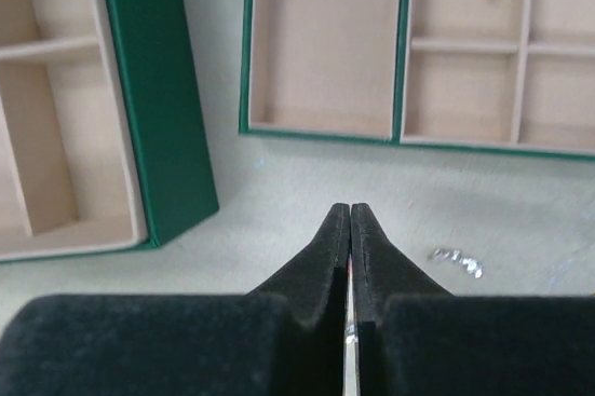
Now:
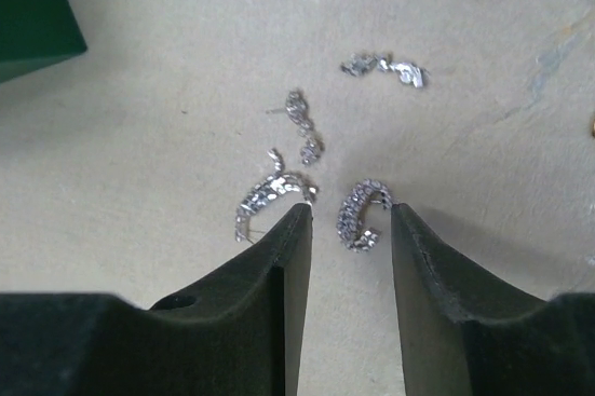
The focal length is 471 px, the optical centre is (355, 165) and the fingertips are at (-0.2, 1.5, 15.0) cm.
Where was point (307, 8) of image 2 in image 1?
[407, 214]
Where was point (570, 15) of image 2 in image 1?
[574, 245]
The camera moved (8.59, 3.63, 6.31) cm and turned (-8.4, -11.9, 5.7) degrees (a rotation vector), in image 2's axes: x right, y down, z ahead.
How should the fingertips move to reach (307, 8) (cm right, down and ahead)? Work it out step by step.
Match in image 1: (407, 214)
Lens distortion: small
With the camera's turn undone = (407, 214) rotated by (8.4, 11.9, -5.7) degrees = (511, 135)
Parallax in x = 511 − 307 = 204 px
Pixels from centre = 511 − 355 = 156 px
Depth = (focal length × move right − pixels from centre × move ahead) ÷ parallax = (471 × 8.59 − 156 × 6.31) ÷ 204 = (4045.89 − 984.36) ÷ 204 = 3061.53 ÷ 204 = 15.0 cm
Right of the camera = (x − centre x) × depth ÷ focal length = (307 − 355) × 15.0 ÷ 471 = -1.5 cm
Down from the camera = (y − centre y) × depth ÷ focal length = (8 − 165) × 15.0 ÷ 471 = -5.0 cm
Offset = (right, down, depth) − fingertips = (-1.5, -5.0, 15.0) − (-0.2, 1.5, 15.0) = (-1.3, -6.5, 0.0) cm
Would closing now pinch that exact spot? no
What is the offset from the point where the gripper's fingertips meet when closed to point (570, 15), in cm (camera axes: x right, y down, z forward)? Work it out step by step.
Match in image 1: (574, 245)
Lens distortion: small
With the camera's turn undone = (574, 245) rotated by (8.4, 11.9, -5.7) degrees = (709, 151)
Parallax in x = 709 − 570 = 139 px
Pixels from centre = 709 − 355 = 354 px
Depth = (focal length × move right − pixels from centre × move ahead) ÷ parallax = (471 × 8.59 − 354 × 6.31) ÷ 139 = (4045.89 − 2233.74) ÷ 139 = 1812.15 ÷ 139 = 13.0 cm
Right of the camera = (x − centre x) × depth ÷ focal length = (570 − 355) × 13.0 ÷ 471 = 5.9 cm
Down from the camera = (y − centre y) × depth ÷ focal length = (15 − 165) × 13.0 ÷ 471 = -4.1 cm
Offset = (right, down, depth) − fingertips = (5.9, -4.1, 13.0) − (-0.2, 1.5, 15.0) = (6.1, -5.6, -2.0) cm
Would closing now pinch that exact spot? no
